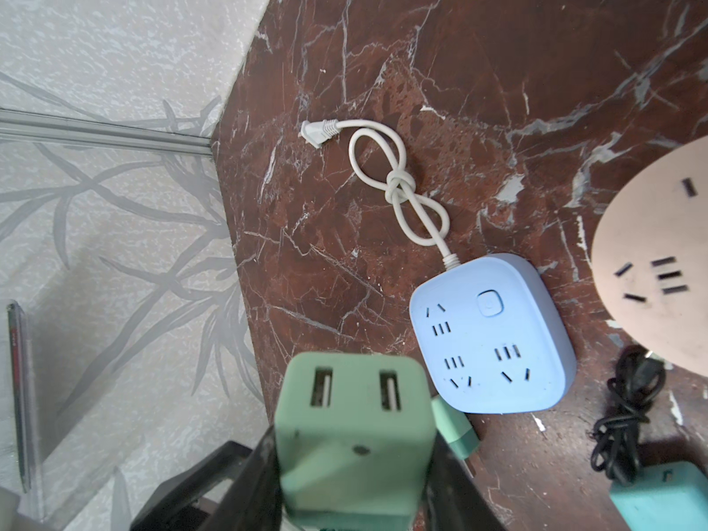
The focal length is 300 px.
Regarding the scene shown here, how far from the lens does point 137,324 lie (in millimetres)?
572

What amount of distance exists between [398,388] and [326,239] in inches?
12.37

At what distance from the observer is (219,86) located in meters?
0.587

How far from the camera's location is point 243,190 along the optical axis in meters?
0.556

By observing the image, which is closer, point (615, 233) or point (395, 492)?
point (395, 492)

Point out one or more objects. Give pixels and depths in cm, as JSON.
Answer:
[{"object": "plug", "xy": [348, 437], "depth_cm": 6.9}]

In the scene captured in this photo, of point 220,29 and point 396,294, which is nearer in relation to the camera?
point 396,294

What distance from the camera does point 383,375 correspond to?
86 mm

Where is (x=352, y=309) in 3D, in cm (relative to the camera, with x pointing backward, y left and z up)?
(-36.0, 0.2, -5.0)

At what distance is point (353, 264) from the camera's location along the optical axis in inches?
13.74

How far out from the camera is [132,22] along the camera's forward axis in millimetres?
435

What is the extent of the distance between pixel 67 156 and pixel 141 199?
0.135 metres

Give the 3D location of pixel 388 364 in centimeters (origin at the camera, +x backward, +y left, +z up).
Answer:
(-8.6, -1.0, -2.7)

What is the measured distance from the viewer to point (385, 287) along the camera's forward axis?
0.315 meters

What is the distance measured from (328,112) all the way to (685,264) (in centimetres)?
32.7

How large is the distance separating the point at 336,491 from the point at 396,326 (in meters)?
0.240

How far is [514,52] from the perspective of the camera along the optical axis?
203 millimetres

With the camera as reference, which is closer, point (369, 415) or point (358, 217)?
point (369, 415)
